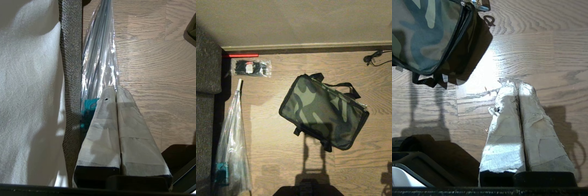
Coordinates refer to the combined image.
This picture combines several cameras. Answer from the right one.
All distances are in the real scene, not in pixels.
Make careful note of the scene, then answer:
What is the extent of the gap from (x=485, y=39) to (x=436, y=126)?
0.321 m

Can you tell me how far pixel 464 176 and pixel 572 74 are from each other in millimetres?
473

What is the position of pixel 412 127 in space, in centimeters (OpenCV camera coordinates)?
(-25.5, 9.9, 60.4)

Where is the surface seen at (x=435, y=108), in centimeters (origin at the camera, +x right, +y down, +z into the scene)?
(-17.7, 3.6, 59.2)

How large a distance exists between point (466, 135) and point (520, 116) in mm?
513

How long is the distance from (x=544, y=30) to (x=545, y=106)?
235 mm

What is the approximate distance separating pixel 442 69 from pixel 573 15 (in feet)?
1.388

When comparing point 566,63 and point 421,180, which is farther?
point 566,63

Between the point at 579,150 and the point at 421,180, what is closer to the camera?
the point at 421,180

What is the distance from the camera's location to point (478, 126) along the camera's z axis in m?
0.576

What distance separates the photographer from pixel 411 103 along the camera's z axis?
1.975 feet

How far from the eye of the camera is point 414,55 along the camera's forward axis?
41.3 cm

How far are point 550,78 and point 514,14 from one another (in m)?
0.228

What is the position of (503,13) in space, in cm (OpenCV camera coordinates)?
(4.2, -26.5, 55.1)

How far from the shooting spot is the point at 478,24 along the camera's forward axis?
0.561 m

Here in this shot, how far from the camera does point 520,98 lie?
0.309 feet

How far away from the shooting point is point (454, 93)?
58.2 cm

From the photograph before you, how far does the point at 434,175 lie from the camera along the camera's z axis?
375 millimetres

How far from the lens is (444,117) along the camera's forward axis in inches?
23.20

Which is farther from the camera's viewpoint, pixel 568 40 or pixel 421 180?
pixel 568 40

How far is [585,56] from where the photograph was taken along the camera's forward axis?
52.5 centimetres
